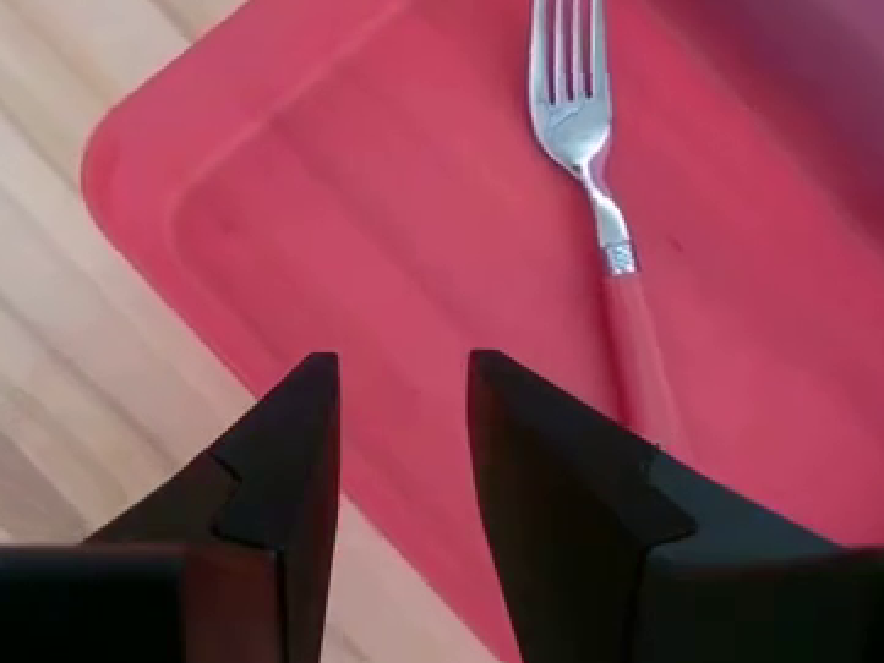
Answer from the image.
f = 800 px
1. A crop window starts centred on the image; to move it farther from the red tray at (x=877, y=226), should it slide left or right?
Left.
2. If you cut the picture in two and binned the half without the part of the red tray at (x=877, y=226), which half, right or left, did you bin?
Left.
